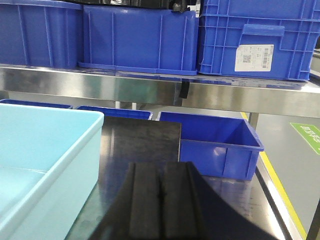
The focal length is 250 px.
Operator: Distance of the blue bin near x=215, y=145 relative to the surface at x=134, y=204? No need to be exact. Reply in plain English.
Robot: 40 inches or so.
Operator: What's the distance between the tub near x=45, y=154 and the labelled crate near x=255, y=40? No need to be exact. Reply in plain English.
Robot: It comes to 24 inches.
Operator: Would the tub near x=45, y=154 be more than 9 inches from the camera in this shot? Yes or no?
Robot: Yes.
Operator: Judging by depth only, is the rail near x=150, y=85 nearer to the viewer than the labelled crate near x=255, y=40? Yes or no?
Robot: Yes.
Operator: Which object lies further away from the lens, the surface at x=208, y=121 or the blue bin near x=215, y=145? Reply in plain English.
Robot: My answer is the surface at x=208, y=121.
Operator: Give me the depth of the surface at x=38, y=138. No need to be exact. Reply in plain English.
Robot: The surface at x=38, y=138 sits about 14 inches away.
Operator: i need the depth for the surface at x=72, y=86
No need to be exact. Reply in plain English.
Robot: I'd say 23 inches.
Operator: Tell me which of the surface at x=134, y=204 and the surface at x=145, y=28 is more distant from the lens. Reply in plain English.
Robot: It's the surface at x=145, y=28.
